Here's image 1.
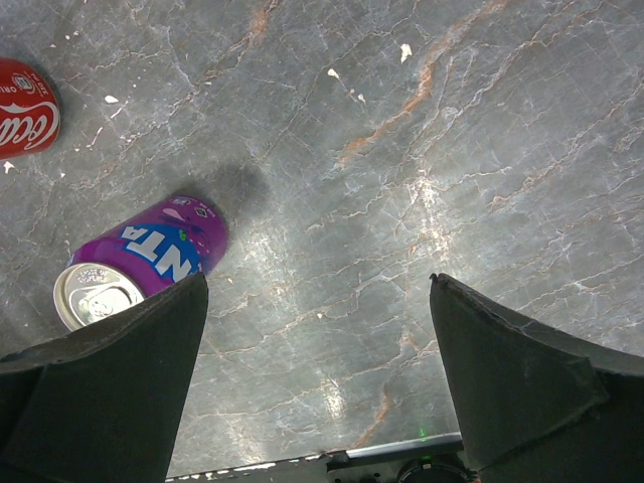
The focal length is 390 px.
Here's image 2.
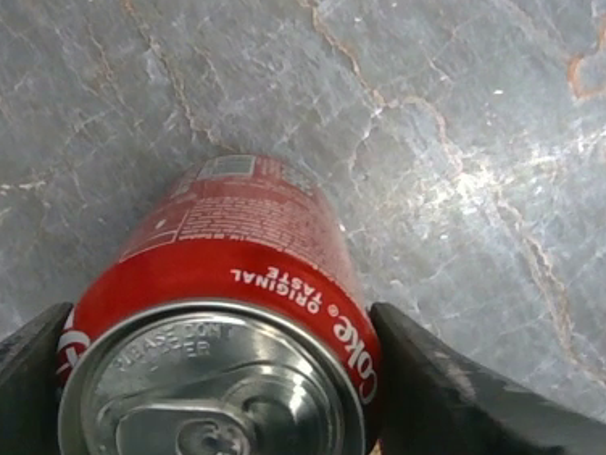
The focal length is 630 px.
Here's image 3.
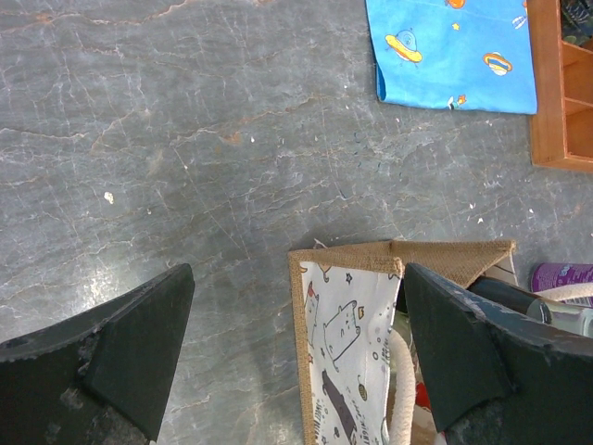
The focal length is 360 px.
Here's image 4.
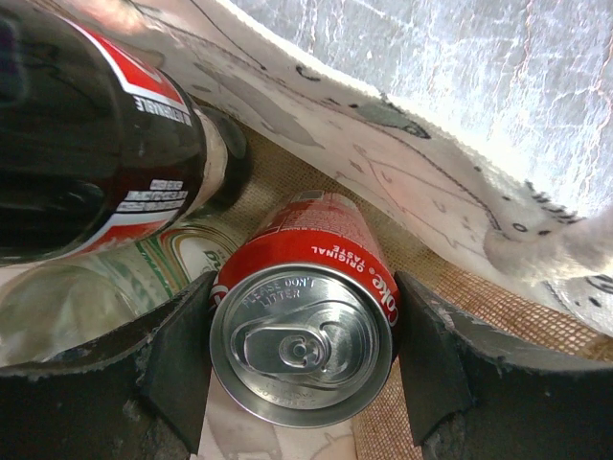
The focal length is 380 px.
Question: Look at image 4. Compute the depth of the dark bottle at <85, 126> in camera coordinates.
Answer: 77 mm

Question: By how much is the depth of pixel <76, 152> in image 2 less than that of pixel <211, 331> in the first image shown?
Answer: 142 mm

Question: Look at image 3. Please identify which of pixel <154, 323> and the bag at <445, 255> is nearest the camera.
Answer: pixel <154, 323>

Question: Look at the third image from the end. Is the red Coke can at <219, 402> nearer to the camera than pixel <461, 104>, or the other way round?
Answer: the red Coke can at <219, 402>

